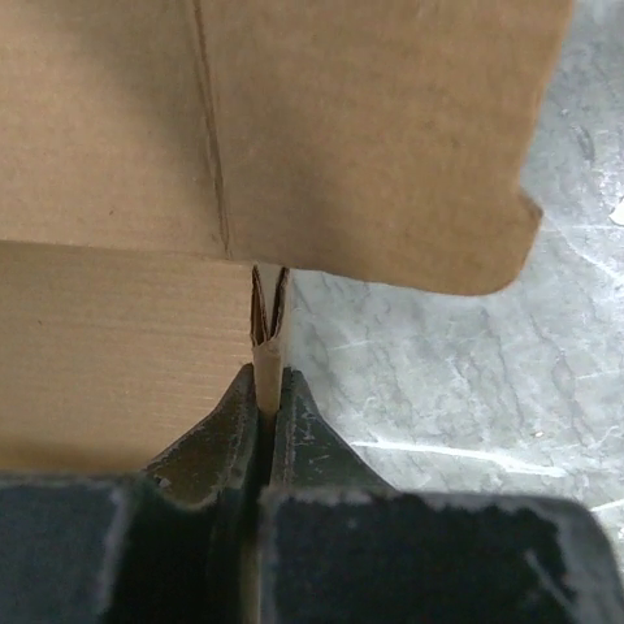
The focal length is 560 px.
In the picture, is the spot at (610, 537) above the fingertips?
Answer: no
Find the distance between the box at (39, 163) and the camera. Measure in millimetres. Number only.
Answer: 89
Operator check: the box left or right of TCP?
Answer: left
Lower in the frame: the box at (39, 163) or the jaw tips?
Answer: the jaw tips
